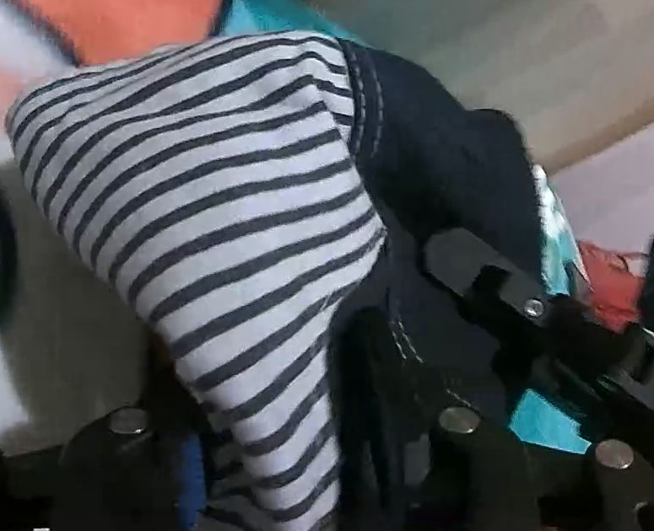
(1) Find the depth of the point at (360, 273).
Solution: roughly 109 millimeters
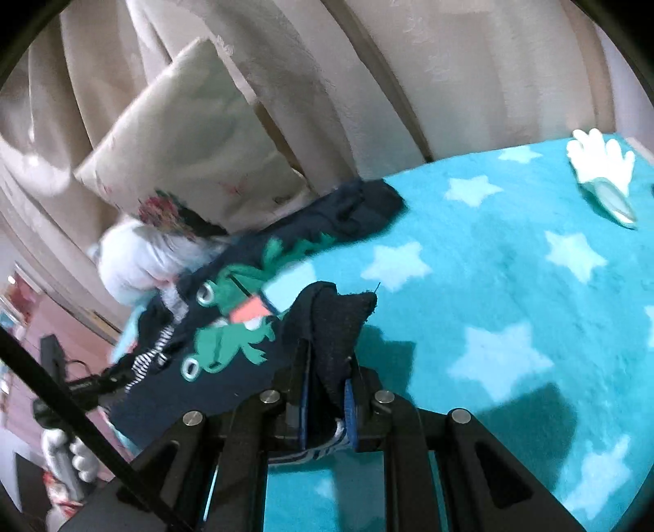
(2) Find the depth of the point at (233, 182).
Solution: roughly 291 millimeters
